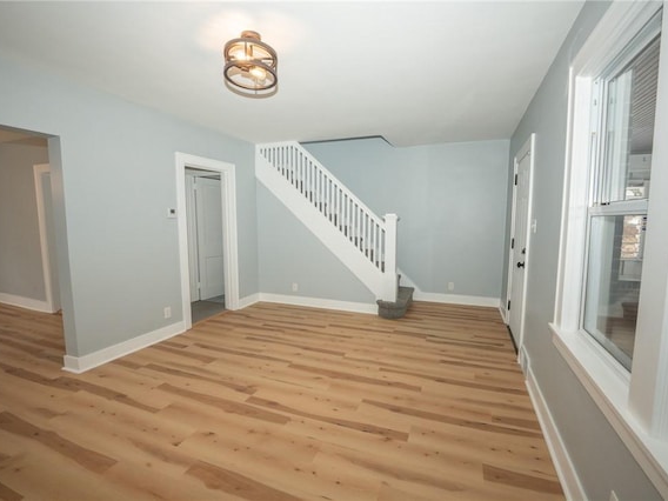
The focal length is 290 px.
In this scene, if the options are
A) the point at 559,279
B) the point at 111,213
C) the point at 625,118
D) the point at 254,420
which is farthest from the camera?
the point at 111,213

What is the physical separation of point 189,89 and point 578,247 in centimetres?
326

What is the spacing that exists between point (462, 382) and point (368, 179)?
3.58 metres

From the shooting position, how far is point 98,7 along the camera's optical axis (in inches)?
65.1

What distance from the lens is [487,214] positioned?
444cm

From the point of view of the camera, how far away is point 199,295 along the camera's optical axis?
5.07 meters

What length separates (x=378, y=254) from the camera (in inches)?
164

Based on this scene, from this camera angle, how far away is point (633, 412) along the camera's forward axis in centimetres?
98

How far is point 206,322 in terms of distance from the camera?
392 cm

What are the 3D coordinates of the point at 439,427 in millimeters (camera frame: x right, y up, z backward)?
(701, -1175, -1893)

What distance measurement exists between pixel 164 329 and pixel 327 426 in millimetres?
2428

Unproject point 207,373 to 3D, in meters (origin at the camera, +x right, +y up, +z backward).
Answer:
(-1.14, -1.11, -2.64)

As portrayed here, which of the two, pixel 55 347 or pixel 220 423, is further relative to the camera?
pixel 55 347

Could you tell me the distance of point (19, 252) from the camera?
4.54 meters

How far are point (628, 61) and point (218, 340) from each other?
3.88 meters

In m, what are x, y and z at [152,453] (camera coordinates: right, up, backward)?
(-1.08, -1.21, -1.74)

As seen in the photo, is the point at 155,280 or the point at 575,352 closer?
the point at 575,352

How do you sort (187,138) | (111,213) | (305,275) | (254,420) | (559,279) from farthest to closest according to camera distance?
1. (305,275)
2. (187,138)
3. (111,213)
4. (254,420)
5. (559,279)

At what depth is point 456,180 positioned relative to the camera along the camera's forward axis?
4.56 metres

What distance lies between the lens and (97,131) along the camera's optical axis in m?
2.73

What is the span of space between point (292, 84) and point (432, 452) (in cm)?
292

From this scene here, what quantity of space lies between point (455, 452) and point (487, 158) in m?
4.10

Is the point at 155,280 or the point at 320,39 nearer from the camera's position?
the point at 320,39
